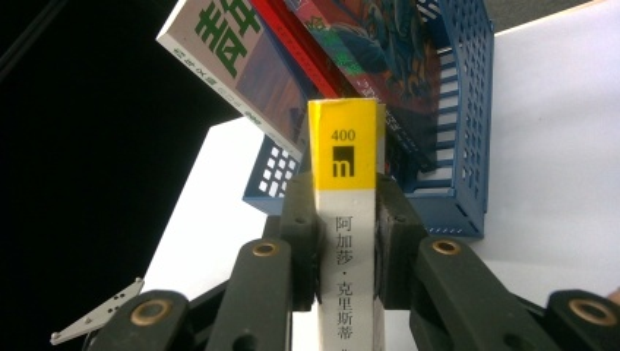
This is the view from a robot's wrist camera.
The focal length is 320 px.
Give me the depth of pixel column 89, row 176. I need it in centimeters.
128.7 centimeters
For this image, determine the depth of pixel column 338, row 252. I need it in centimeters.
8.6 centimeters
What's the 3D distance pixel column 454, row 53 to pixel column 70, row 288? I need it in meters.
1.526 meters
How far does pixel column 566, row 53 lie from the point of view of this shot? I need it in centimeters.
31.9 centimeters
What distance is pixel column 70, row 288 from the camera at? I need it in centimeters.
122.7 centimeters
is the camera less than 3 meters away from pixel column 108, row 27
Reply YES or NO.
YES
